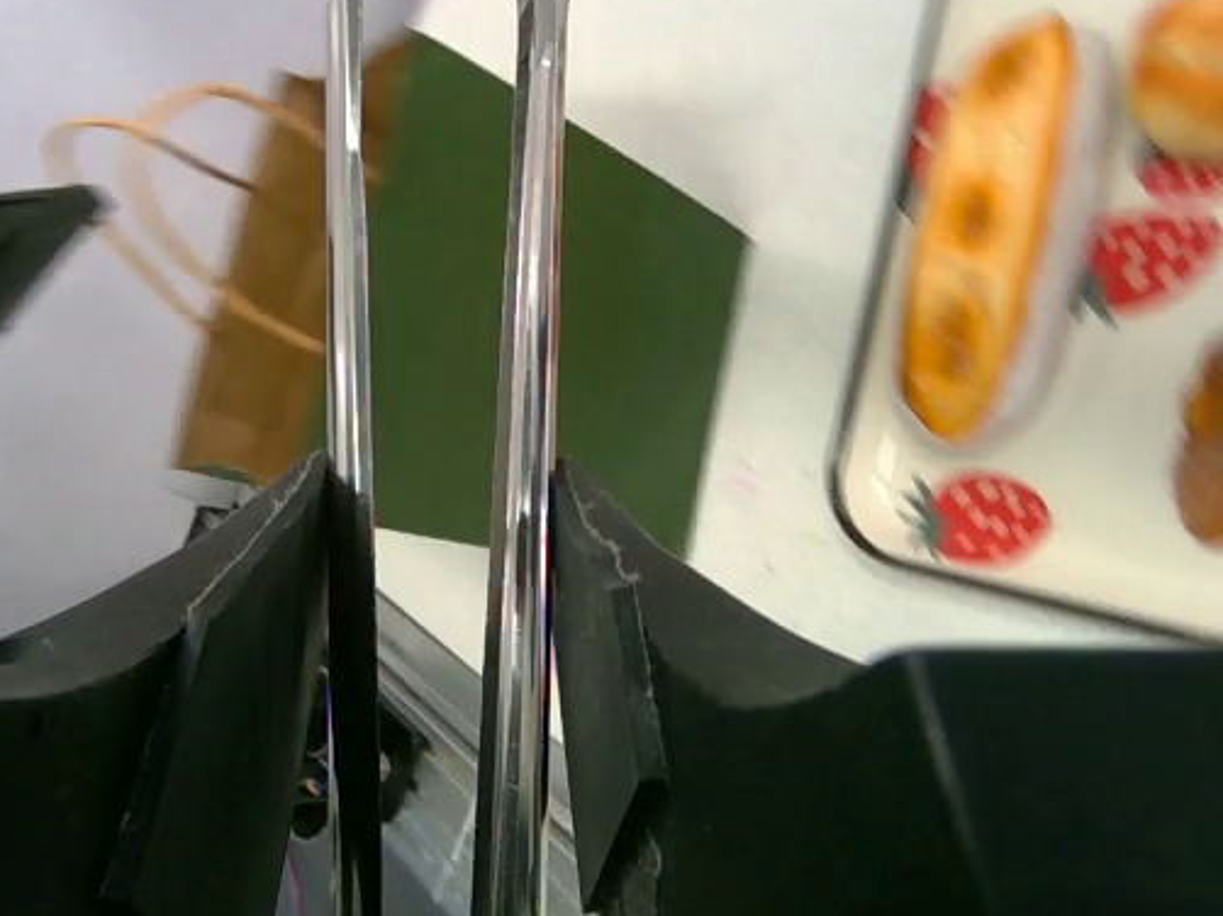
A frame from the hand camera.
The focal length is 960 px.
**Question:** To land on the strawberry-printed white tray @ <1058, 512>, should the bun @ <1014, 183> move up or down on screen?
**Answer:** down

**Question:** To sit in the horizontal centre of the image, should the strawberry-printed white tray @ <1058, 512> move right or left?
**Answer:** left

